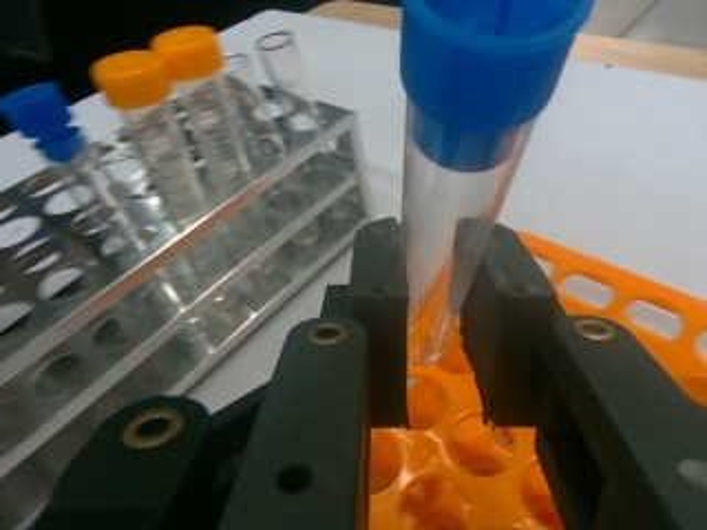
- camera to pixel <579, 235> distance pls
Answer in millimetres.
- 241 mm.
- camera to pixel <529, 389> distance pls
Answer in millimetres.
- 82 mm.
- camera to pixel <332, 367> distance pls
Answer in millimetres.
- 65 mm.
